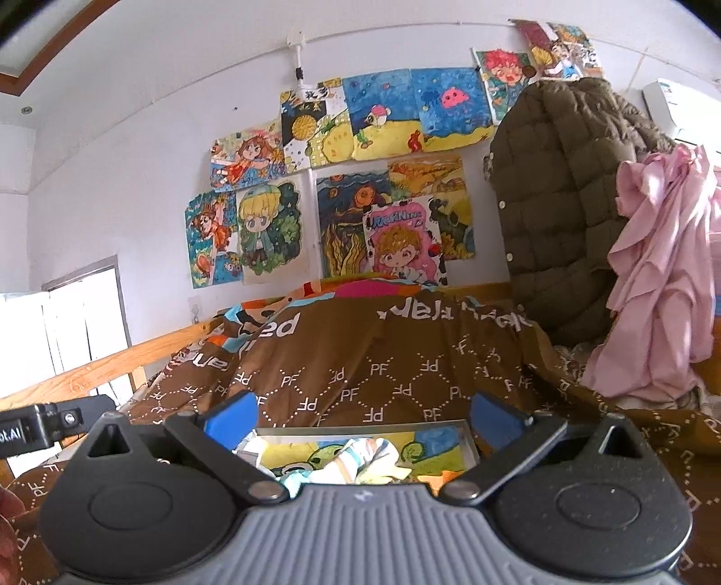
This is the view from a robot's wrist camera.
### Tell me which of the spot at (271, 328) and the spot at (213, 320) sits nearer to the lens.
the spot at (271, 328)

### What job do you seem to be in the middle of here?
I seem to be handling small pieces of cloth in a tray on a bed, perhaps to sort or fold them.

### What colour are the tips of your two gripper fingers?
Bright blue

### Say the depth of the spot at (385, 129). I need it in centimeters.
107.6 centimeters

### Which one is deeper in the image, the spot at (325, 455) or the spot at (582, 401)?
the spot at (325, 455)

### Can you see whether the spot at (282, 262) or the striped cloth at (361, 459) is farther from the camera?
the spot at (282, 262)

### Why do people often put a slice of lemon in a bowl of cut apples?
The acid in lemon juice slows the browning of the cut apples.

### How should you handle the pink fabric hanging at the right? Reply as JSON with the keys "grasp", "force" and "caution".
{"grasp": "pinch a thick fold of the fabric", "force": "gentle but firm", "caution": "lift slowly so it doesn't snag or pull other things down"}

